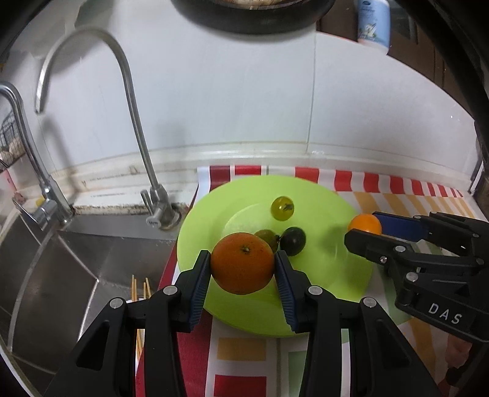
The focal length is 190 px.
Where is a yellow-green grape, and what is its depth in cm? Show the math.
Pixel: (282, 208)
Edge pixels: (282, 196), (282, 221)
Span in the image = 221 − 196 = 25 px
Physical span ≈ 3.0 cm
Depth = focal length × physical span ÷ span in the image = 190 × 3.0 ÷ 25 = 22.8 cm
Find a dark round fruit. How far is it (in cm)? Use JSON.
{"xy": [292, 240], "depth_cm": 18.1}
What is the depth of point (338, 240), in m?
0.199
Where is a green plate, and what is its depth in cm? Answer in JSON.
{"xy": [336, 274], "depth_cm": 16.5}
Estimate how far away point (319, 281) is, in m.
0.165
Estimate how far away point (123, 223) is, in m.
0.264
